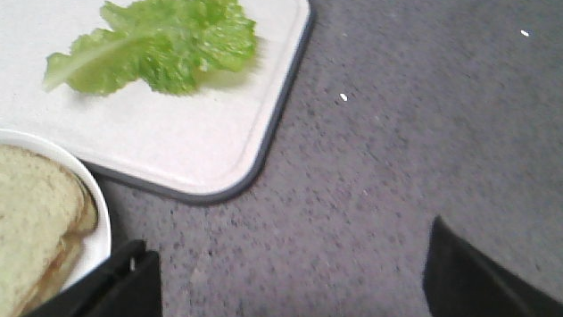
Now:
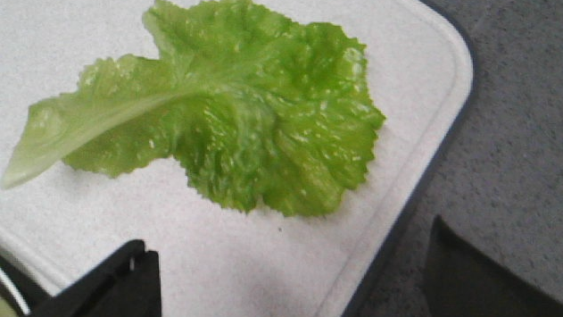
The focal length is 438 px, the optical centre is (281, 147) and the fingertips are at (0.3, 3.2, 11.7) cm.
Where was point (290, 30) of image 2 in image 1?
[190, 1]
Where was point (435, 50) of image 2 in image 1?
out of view
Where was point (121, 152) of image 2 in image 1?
[106, 78]
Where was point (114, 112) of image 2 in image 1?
[97, 49]
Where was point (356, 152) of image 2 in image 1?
[244, 41]
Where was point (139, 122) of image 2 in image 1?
[113, 59]
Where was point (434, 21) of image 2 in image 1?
out of view
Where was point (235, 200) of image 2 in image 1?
[183, 90]
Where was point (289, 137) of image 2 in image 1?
[204, 45]
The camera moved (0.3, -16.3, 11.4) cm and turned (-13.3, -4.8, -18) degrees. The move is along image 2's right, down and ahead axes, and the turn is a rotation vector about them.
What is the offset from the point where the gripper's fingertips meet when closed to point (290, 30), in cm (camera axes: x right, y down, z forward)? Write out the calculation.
Same point in image 1: (190, 1)
Lens distortion: small
Corrected for the turn = (190, 1) rotated by (13.3, 4.8, 18) degrees = (290, -139)
Shift in y = -139 - 30 = -169 px
Pixels from centre = -139 - 147 = -286 px
Depth = (focal length × move down - pixels from centre × move ahead) / shift = (438 × (-16.3) - (-286) × 11.4) / (-169) = (-7139.4 - (-3260.4)) / (-169) = -3879 / (-169) = 23.0 cm
Right of the camera = (x - centre x) × depth / focal length = (290 - 281) × 23.0 / 438 = 0.5 cm
Down from the camera = (y - centre y) × depth / focal length = (30 - 147) × 23.0 / 438 = -6.1 cm
Offset = (right, down, depth) - fingertips = (0.5, -6.1, 23.0) - (0.3, 3.2, 11.7) = (0.2, -9.3, 11.3) cm
Between the fingers? no
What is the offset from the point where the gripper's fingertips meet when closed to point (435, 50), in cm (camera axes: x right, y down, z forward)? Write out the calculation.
Same point in image 1: out of view, so can't triangulate
Depth by eye ≈ 25.5 cm
Right of the camera = (x - centre x) × depth / focal length = (435 - 281) × 25.5 / 438 = 9.0 cm
Down from the camera = (y - centre y) × depth / focal length = (50 - 147) × 25.5 / 438 = -5.6 cm
Offset = (right, down, depth) - fingertips = (9.0, -5.6, 25.5) - (0.3, 3.2, 11.7) = (8.7, -8.8, 13.8) cm
Between the fingers? no
